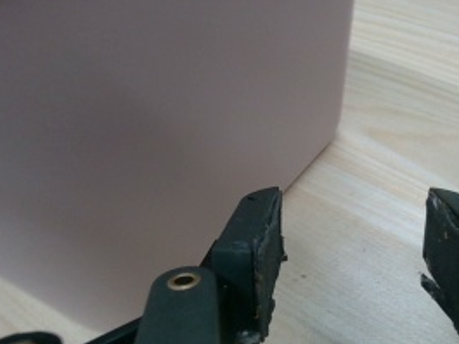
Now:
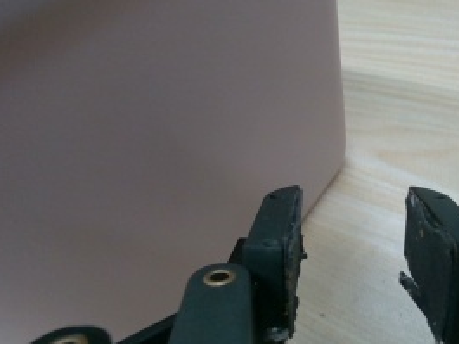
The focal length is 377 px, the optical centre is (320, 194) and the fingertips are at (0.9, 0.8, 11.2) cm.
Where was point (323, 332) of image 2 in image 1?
[303, 292]
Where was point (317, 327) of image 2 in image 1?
[298, 287]
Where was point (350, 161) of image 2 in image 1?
[341, 135]
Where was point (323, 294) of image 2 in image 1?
[305, 258]
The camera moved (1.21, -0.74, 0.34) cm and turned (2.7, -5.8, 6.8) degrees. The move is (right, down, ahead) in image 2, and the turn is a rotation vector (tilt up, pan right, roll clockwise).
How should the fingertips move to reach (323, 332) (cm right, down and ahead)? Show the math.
In image 1: (303, 292)
Lens distortion: small
With the camera's turn undone = (303, 292) rotated by (-2.7, 5.8, -6.8) degrees = (354, 310)
Shift in x = 354 - 323 = 31 px
Pixels from centre = 354 - 320 = 34 px
Depth = (focal length × move right - pixels from centre × move ahead) / shift = (377 × 1.21 - 34 × 0.34) / 31 = (456.17 - 11.56) / 31 = 444.61 / 31 = 14.3 cm
Right of the camera = (x - centre x) × depth / focal length = (323 - 320) × 14.3 / 377 = 0.1 cm
Down from the camera = (y - centre y) × depth / focal length = (332 - 194) × 14.3 / 377 = 5.2 cm
Offset = (right, down, depth) - fingertips = (0.1, 5.2, 14.3) - (0.9, 0.8, 11.2) = (-0.8, 4.4, 3.1) cm
If I closed now, would that point be between the fingertips? no
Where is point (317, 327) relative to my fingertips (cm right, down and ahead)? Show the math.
In image 1: (298, 287)
Lens distortion: small
With the camera's turn undone = (298, 287) rotated by (-2.7, 5.8, -6.8) degrees = (348, 306)
Shift in x = 348 - 317 = 31 px
Pixels from centre = 348 - 320 = 28 px
Depth = (focal length × move right - pixels from centre × move ahead) / shift = (377 × 1.21 - 28 × 0.34) / 31 = (456.17 - 9.52) / 31 = 446.65 / 31 = 14.4 cm
Right of the camera = (x - centre x) × depth / focal length = (317 - 320) × 14.4 / 377 = -0.1 cm
Down from the camera = (y - centre y) × depth / focal length = (327 - 194) × 14.4 / 377 = 5.1 cm
Offset = (right, down, depth) - fingertips = (-0.1, 5.1, 14.4) - (0.9, 0.8, 11.2) = (-1.0, 4.3, 3.2) cm
If I closed now, would that point be between the fingertips? no
